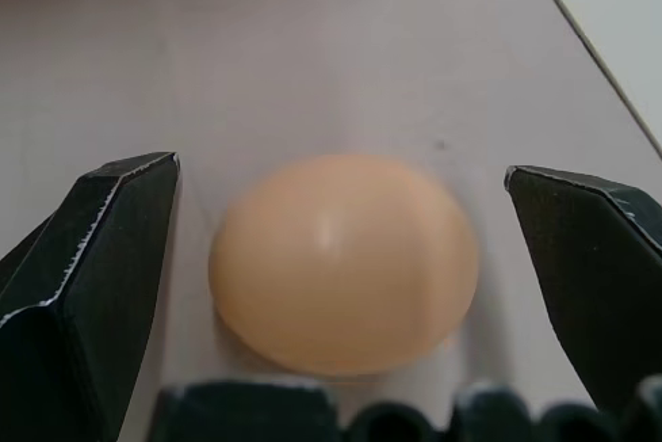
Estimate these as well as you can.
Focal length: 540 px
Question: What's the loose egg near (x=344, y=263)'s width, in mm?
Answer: The loose egg near (x=344, y=263): about 48 mm.

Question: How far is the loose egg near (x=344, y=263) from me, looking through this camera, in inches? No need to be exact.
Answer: It's 3 in away.

